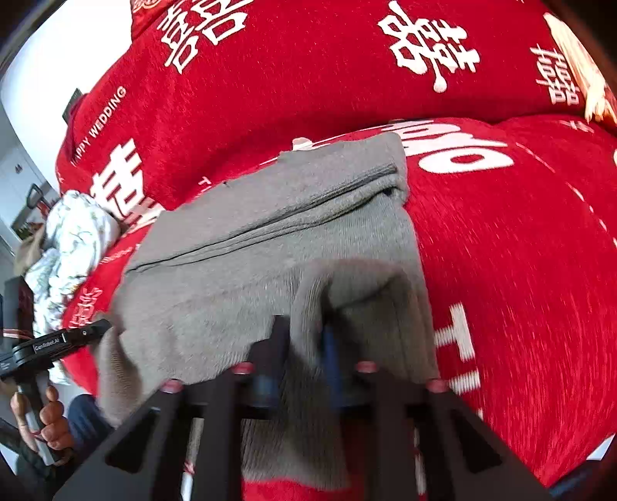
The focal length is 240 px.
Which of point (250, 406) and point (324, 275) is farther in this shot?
point (324, 275)

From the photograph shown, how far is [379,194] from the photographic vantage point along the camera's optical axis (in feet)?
0.574

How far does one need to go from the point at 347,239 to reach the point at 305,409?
11.8 cm

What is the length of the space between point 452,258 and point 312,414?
0.124m

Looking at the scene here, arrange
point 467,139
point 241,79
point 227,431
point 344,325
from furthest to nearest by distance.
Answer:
1. point 241,79
2. point 467,139
3. point 344,325
4. point 227,431

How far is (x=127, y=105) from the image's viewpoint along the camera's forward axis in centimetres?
41.7

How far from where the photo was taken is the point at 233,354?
0.426 ft

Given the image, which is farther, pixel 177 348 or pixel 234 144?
pixel 234 144

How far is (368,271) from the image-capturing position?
0.110m

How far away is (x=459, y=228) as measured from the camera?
0.471ft

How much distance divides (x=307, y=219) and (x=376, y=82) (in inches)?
12.27

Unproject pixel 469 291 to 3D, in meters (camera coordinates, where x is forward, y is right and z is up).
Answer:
(0.114, 0.099, -0.017)

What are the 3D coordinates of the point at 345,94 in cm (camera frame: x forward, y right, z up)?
(32.3, 7.3, 28.6)

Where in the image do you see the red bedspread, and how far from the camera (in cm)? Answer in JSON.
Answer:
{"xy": [501, 251], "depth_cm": 11.7}

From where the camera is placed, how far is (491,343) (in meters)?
0.092

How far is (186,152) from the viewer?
437 millimetres

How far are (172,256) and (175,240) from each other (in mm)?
33

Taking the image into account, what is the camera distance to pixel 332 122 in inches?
14.75
